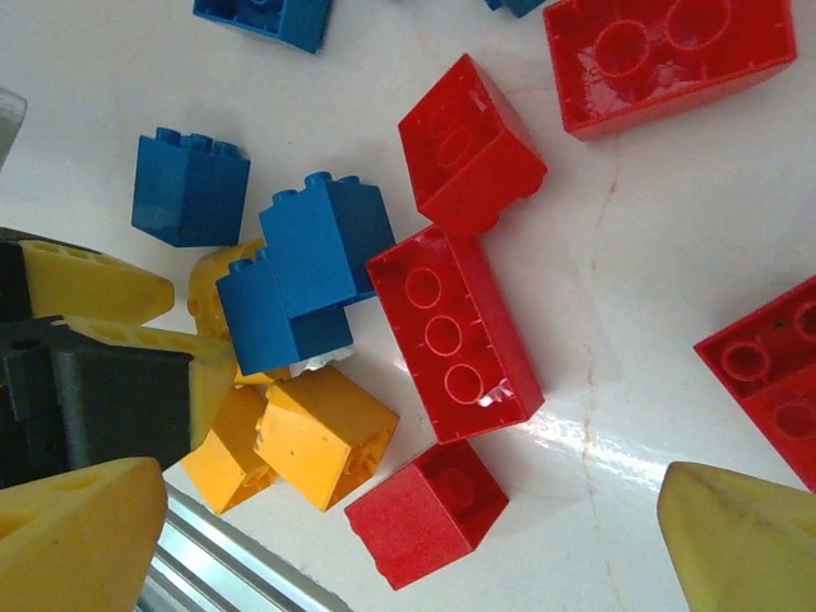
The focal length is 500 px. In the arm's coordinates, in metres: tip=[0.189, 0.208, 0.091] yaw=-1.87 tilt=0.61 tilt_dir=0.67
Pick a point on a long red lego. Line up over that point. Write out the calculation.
Long red lego: pixel (468, 364)
Going straight down, the gripper lands at: (513, 399)
Offset right in the image ≈ -0.015 m
Offset up in the image ≈ 0.008 m
Image right, in the arm's axes = (cos(yaw), sin(yaw)) = (cos(-1.87), sin(-1.87)) = (-0.295, -0.956)
Image up, in the arm's axes = (-sin(yaw), cos(yaw)) = (0.956, -0.295)
Move = offset right * image right + offset up * image up = -0.015 * (-0.295, -0.956) + 0.008 * (0.956, -0.295) = (0.012, 0.012) m
Goal = tip + move = (0.189, 0.208) + (0.012, 0.012) = (0.201, 0.220) m
Length of the move = sqrt(0.012^2 + 0.012^2) = 0.017 m
Lined up before moving (within 0.02 m)? 0.017 < 0.02, so yes
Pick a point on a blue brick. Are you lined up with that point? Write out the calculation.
Blue brick: pixel (191, 177)
Going straight down, the gripper lands at: (513, 399)
Offset right in the image ≈ -0.129 m
Offset up in the image ≈ 0.069 m
Image right, in the arm's axes = (cos(yaw), sin(yaw)) = (cos(-1.87), sin(-1.87)) = (-0.295, -0.956)
Image up, in the arm's axes = (-sin(yaw), cos(yaw)) = (0.956, -0.295)
Move = offset right * image right + offset up * image up = -0.129 * (-0.295, -0.956) + 0.069 * (0.956, -0.295) = (0.104, 0.103) m
Goal = tip + move = (0.189, 0.208) + (0.104, 0.103) = (0.293, 0.311) m
Length of the move = sqrt(0.104^2 + 0.103^2) = 0.146 m
Lined up (within 0.02 m)? 0.146 >= 0.02, so no
